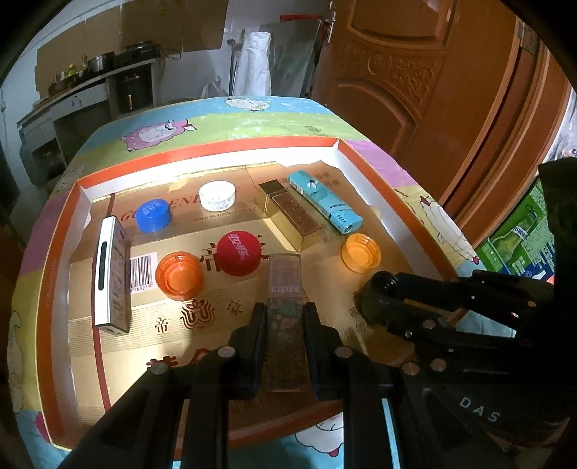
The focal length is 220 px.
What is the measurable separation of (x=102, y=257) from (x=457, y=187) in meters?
0.683

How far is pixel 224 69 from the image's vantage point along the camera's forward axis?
1.345m

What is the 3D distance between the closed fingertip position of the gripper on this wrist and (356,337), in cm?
5.0

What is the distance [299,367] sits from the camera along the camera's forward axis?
9.8 cm

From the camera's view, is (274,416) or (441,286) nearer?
(274,416)

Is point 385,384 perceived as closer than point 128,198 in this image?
Yes

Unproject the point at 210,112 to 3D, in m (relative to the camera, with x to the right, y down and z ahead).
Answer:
(-0.135, -0.249, 0.322)

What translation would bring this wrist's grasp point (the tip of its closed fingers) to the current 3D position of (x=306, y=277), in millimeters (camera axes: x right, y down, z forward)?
(14, -18, 19)

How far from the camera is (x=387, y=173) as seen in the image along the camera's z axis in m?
0.274

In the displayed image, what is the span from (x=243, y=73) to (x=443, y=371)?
1500 mm

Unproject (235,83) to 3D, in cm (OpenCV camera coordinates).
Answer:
(-32.5, -108.6, 109.0)

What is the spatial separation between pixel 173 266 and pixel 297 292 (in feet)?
0.251

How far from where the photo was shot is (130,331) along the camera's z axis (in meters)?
0.106

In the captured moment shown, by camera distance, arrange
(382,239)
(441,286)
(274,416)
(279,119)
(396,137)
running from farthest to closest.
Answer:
(396,137)
(279,119)
(382,239)
(441,286)
(274,416)

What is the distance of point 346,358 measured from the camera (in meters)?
0.074

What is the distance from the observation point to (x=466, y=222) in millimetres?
439

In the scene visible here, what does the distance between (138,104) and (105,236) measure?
1.619 m

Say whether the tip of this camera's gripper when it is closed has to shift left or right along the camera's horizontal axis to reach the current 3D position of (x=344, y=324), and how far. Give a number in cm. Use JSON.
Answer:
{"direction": "right", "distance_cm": 3.8}

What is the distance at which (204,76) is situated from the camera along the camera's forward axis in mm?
1323

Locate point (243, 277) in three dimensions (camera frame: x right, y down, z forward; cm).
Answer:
(-2.7, 1.7, 14.1)

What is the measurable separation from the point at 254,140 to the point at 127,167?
13.1cm

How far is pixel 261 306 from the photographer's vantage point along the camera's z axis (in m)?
0.113

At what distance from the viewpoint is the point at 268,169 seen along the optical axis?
22.0 centimetres

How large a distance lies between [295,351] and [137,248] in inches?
5.17

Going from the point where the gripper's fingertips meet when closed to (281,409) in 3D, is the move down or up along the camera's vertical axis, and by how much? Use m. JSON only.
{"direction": "down", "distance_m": 0.051}

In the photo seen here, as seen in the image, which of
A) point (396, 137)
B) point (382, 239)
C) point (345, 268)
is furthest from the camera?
point (396, 137)
